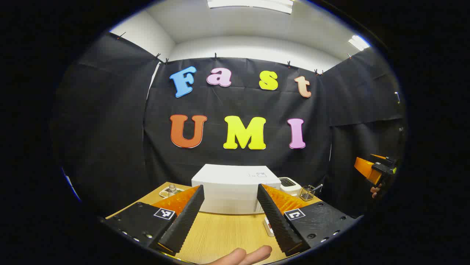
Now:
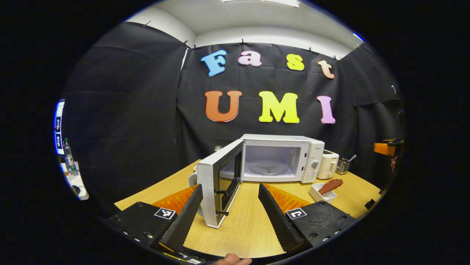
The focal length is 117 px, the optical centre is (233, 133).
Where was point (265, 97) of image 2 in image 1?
[230, 122]
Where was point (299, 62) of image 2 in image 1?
[272, 79]
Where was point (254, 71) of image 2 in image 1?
[222, 92]
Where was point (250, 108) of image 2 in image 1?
[215, 134]
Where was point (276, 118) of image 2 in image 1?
[241, 145]
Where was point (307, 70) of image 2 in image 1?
[280, 90]
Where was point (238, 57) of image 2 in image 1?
[207, 76]
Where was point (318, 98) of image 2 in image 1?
[288, 121]
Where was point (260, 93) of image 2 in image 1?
[225, 118]
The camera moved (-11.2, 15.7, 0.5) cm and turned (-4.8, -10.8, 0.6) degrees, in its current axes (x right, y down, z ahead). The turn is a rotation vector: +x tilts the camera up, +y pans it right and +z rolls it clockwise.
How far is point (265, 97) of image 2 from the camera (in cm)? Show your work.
Match in image 1: (230, 122)
Lens distortion: too large to triangulate
Depth ≈ 89.9 cm
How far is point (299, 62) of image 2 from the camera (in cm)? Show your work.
Match in image 1: (272, 79)
Lens distortion: too large to triangulate
Depth ≈ 82.6 cm
